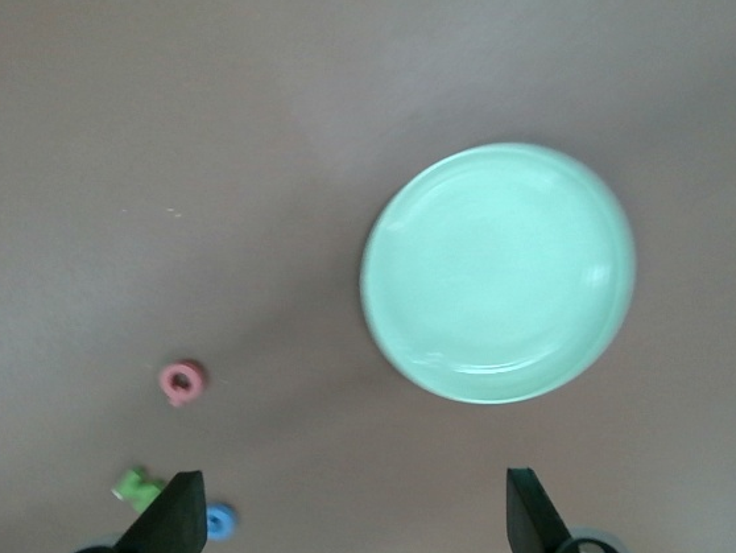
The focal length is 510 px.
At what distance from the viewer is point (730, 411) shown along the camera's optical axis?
421 millimetres

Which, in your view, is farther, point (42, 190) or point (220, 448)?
point (220, 448)

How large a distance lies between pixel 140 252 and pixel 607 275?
36.0cm

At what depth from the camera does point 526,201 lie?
382 mm

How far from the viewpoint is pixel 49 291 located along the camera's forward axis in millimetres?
413

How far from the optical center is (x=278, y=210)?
1.291 ft

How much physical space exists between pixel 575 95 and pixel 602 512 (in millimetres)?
361

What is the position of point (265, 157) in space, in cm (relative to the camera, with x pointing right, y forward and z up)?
(-7.6, 38.5, 8.8)

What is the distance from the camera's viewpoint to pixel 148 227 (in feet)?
1.310

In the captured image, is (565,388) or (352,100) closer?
(352,100)

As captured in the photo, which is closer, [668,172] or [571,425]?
[668,172]

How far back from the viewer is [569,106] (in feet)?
1.214

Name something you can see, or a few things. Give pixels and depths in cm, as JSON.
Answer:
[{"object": "mint green plate", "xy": [499, 272], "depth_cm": 39.6}, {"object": "pink letter", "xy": [182, 382], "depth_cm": 43.0}, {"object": "blue letter", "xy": [219, 520], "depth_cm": 45.6}, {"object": "brown table", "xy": [164, 145], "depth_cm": 38.5}]

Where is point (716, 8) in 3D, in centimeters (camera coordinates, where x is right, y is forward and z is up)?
(24.5, 35.2, 18.8)

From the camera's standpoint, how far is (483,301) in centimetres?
40.1

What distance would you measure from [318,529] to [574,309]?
0.298 meters

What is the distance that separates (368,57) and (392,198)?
101 mm

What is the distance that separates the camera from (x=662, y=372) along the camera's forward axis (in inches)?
16.31
